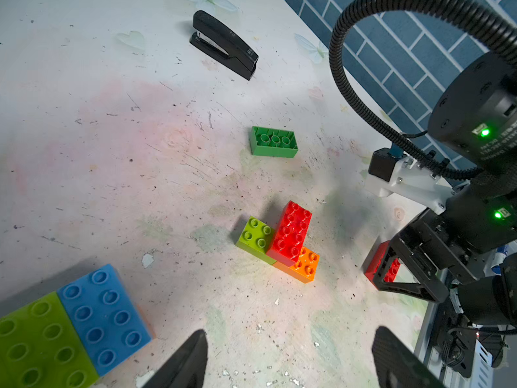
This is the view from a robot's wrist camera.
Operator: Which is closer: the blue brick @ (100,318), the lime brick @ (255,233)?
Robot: blue brick
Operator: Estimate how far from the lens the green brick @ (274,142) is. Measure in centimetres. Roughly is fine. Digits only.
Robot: 30
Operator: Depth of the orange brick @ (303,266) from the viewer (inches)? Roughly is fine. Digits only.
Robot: 10
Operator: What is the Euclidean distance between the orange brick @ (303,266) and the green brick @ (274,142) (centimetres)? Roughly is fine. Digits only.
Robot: 16
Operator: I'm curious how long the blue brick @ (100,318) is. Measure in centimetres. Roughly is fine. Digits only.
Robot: 6
